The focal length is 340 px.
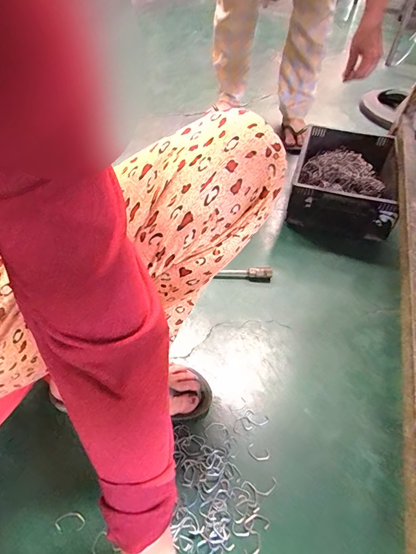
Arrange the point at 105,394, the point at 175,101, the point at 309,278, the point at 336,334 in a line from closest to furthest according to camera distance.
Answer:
the point at 105,394 → the point at 336,334 → the point at 309,278 → the point at 175,101

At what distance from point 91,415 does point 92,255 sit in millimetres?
144

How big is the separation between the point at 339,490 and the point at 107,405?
390mm

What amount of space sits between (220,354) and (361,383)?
0.247 meters

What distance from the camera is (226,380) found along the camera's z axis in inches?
22.21

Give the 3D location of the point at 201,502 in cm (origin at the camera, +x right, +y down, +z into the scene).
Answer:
(-0.9, 29.7, 44.2)

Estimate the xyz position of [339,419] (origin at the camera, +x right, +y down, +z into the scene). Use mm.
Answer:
(209, 227, 536)

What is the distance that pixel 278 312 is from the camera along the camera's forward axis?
2.188 feet

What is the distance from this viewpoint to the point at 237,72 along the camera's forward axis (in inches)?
44.11

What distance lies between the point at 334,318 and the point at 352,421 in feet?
0.666

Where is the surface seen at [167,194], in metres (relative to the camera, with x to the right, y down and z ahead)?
(-0.038, -0.078, 0.317)

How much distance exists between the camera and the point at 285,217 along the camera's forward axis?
87.6 cm

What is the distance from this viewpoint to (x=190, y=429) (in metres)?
0.500

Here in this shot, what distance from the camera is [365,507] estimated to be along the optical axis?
45.8cm

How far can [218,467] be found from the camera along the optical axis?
470 millimetres

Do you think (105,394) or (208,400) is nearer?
(105,394)

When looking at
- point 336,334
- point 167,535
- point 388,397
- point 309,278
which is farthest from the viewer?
point 309,278

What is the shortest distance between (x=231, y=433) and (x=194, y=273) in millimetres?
281

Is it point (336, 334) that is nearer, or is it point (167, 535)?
point (167, 535)

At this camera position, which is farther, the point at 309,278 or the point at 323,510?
the point at 309,278

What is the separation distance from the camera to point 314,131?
99.2cm

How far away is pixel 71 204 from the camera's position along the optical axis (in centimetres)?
17.4

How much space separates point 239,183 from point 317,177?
65.0 centimetres
